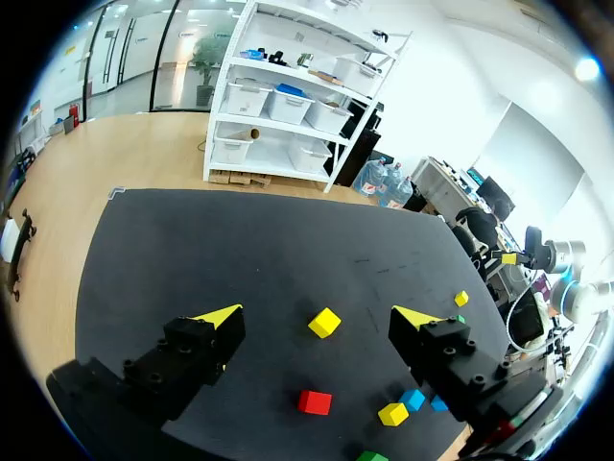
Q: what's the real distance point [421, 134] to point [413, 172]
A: I get 63.9 cm.
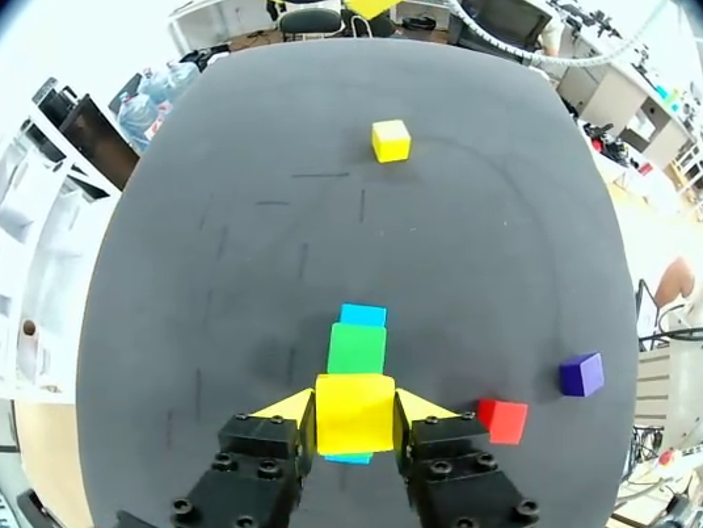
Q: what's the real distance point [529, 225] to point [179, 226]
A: I get 36.4 cm.
